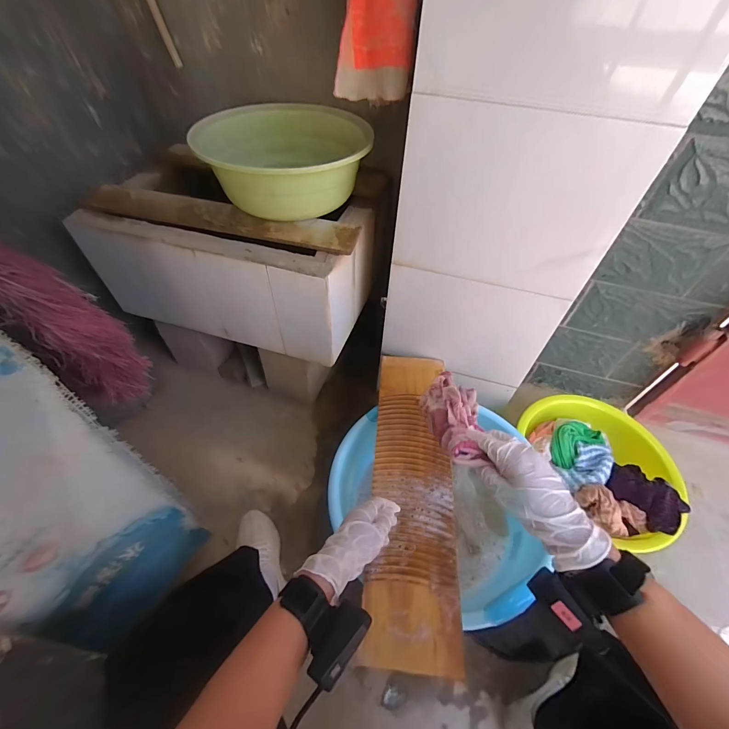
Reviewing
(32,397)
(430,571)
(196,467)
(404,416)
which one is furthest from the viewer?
(196,467)

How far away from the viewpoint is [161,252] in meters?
0.689

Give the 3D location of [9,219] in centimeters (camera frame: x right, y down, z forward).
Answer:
(-71.9, -29.3, 69.0)

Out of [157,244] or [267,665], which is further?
[157,244]

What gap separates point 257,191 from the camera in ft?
1.946

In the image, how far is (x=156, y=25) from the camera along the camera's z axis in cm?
75.4

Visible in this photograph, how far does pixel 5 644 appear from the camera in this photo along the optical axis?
38.4cm

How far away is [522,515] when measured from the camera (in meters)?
0.337

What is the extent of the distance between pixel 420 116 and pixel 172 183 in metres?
0.665

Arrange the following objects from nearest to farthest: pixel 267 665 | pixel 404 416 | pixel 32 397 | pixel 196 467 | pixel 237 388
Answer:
pixel 267 665, pixel 32 397, pixel 404 416, pixel 196 467, pixel 237 388

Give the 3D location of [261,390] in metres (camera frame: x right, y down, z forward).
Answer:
(-0.302, 0.078, 0.999)

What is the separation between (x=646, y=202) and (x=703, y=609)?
852 mm

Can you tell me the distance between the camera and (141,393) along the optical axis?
2.130ft

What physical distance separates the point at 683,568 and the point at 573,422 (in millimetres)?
372

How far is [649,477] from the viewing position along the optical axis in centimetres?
77.4

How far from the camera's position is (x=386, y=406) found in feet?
2.514

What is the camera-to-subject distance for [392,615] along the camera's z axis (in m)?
0.522

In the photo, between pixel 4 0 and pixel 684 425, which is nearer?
pixel 4 0

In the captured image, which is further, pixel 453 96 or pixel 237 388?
pixel 237 388

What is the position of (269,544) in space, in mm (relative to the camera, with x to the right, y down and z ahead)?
(-198, 374, 706)

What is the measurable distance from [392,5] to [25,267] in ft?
1.944

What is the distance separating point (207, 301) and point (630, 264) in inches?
35.43

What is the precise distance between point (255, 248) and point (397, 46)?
38.3 cm
